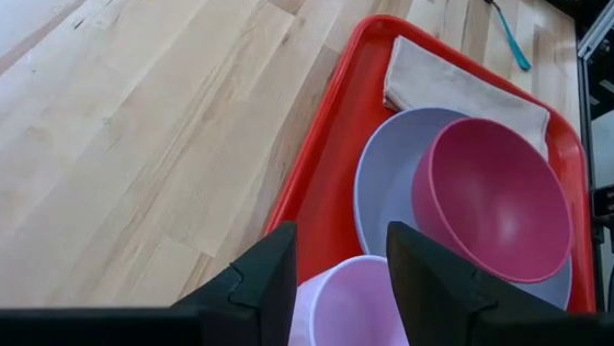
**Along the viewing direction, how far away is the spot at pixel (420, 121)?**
386 millimetres.

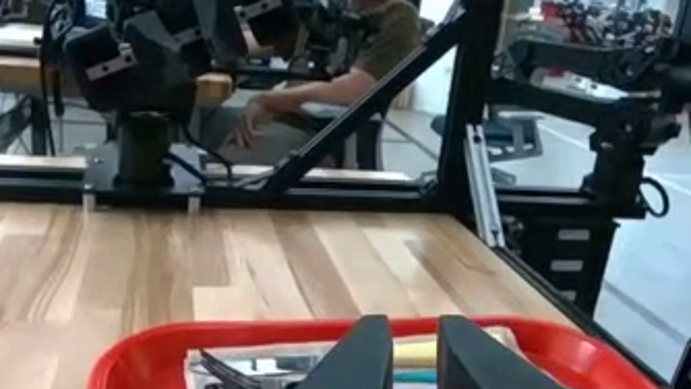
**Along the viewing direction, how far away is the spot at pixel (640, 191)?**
883 millimetres.

